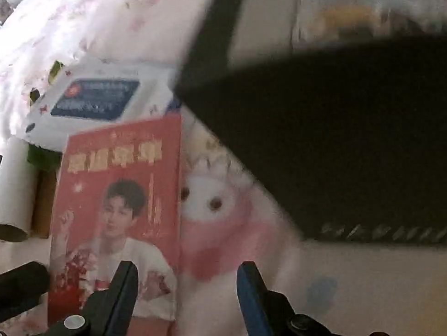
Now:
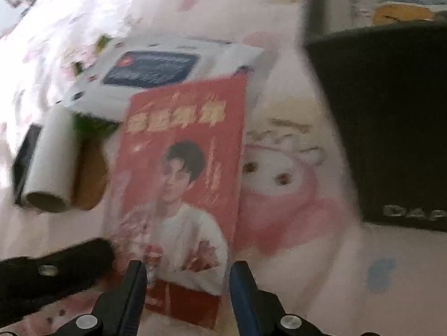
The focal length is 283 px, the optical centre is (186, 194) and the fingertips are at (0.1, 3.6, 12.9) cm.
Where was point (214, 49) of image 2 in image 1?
[155, 72]
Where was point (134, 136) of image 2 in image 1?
[75, 176]
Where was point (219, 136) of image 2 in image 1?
[158, 173]
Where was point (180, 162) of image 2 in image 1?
[122, 199]
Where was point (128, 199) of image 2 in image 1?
[73, 238]
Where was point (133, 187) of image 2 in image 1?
[77, 225]
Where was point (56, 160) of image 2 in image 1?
[13, 191]
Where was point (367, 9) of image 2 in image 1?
[309, 15]
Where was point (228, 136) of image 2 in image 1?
[166, 172]
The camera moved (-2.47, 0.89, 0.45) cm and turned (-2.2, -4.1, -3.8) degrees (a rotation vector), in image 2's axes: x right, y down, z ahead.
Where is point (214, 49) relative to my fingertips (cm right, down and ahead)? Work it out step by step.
Same point in image 1: (155, 72)
Lens distortion: too large to triangulate
Depth ~ 20.1 cm
Right of the camera ~ 2.2 cm
Down from the camera ~ -11.4 cm
Offset = (right, down, depth) - fingertips = (2.2, -11.4, 20.1) - (0.1, 3.6, 12.9) = (2.1, -15.0, 7.2) cm
Between the fingers? no
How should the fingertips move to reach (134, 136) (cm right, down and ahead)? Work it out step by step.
Same point in image 1: (75, 176)
Lens distortion: too large to triangulate
Depth ~ 17.6 cm
Right of the camera = (x - centre x) * depth / focal length = (134 - 186) * 17.6 / 283 = -3.2 cm
Down from the camera = (y - centre y) * depth / focal length = (136 - 194) * 17.6 / 283 = -3.6 cm
Offset = (right, down, depth) - fingertips = (-3.2, -3.6, 17.6) - (0.1, 3.6, 12.9) = (-3.3, -7.2, 4.7) cm
Between the fingers? no
